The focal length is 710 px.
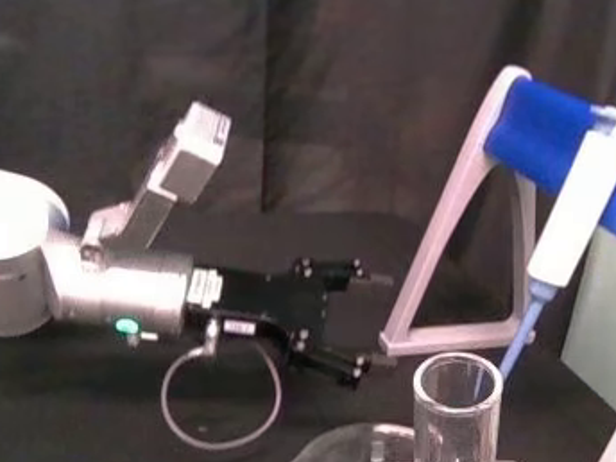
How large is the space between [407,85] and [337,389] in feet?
1.580

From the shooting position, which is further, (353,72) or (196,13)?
(353,72)

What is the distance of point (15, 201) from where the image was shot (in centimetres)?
48.2

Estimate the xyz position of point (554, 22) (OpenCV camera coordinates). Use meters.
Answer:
(0.323, -0.275, 0.902)

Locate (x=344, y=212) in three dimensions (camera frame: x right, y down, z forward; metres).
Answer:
(0.053, -0.025, 0.982)

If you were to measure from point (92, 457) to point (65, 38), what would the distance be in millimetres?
487

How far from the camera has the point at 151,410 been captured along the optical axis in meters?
0.557

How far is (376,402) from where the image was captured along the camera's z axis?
59.2 centimetres

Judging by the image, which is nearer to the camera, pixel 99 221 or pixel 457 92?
pixel 99 221

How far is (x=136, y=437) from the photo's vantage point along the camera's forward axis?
528mm

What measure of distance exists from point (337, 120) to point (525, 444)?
0.520 m

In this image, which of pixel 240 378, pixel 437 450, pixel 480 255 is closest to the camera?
pixel 437 450

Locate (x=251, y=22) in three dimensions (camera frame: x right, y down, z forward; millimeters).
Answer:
(-63, -242, 845)

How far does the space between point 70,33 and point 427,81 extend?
433 mm

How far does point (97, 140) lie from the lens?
0.865 metres

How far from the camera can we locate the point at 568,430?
57.7 cm

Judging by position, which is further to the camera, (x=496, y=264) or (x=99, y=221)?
(x=496, y=264)

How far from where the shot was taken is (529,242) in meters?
0.653

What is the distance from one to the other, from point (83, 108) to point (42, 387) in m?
0.379

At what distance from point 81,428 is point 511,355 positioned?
31.7cm

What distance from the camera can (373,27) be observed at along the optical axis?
2.932ft

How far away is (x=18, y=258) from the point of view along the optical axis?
45.7 centimetres

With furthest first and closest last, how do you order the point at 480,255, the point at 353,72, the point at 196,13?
the point at 480,255 > the point at 353,72 > the point at 196,13
